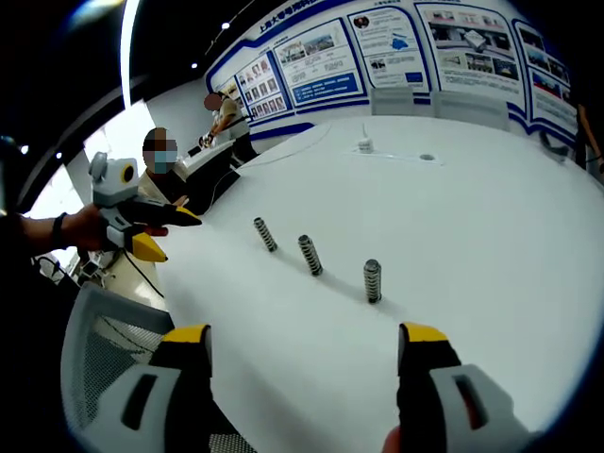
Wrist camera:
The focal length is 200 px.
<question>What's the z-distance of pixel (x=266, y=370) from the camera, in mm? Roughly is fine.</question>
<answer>163 mm from the camera.</answer>
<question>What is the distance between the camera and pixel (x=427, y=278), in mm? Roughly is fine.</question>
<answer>That's 186 mm.</answer>
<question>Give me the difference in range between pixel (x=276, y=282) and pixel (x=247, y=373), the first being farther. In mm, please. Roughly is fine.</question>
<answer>by 88 mm</answer>
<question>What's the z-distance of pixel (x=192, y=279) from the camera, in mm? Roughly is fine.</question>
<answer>Around 306 mm.</answer>
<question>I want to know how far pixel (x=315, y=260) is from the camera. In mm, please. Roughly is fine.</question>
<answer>About 229 mm.</answer>
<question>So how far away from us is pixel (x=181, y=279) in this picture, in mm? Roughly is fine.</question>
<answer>It's about 315 mm away.</answer>
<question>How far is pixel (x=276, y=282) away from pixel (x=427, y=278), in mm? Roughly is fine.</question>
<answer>Roughly 185 mm in a straight line.</answer>
